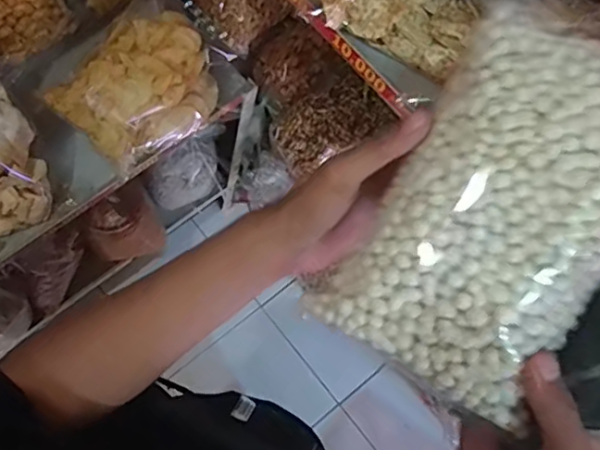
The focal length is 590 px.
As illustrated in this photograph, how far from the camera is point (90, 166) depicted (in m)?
0.956

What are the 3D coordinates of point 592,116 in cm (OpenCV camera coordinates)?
(13.6, -5.2, 30.2)

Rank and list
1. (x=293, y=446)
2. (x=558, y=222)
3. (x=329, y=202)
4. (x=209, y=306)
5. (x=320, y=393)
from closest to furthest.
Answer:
1. (x=558, y=222)
2. (x=329, y=202)
3. (x=209, y=306)
4. (x=293, y=446)
5. (x=320, y=393)

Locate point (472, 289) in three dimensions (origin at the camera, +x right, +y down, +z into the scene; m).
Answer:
(0.084, 0.032, 0.311)

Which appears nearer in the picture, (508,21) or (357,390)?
(508,21)

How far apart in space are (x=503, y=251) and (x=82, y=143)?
2.571 feet

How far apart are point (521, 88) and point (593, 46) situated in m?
0.041

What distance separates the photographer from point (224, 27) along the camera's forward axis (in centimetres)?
101.5

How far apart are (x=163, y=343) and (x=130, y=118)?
509 millimetres

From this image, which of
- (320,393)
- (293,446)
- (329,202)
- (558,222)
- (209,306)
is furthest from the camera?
(320,393)

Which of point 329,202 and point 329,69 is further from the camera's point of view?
point 329,69

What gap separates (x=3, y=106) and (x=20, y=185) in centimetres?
11.8

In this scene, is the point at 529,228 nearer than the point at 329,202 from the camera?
Yes

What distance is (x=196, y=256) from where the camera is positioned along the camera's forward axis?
384 millimetres

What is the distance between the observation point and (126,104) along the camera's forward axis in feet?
2.694

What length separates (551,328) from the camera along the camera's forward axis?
0.313m

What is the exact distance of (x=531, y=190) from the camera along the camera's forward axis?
30.1 cm

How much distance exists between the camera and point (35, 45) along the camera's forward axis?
2.992 ft

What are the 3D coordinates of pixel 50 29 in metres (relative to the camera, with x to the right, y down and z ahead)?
(-0.413, -0.325, 0.909)

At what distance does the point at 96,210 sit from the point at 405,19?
27.63 inches

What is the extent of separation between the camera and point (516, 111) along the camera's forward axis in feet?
1.002

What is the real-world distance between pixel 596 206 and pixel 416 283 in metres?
0.089

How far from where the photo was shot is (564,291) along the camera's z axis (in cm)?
30.8
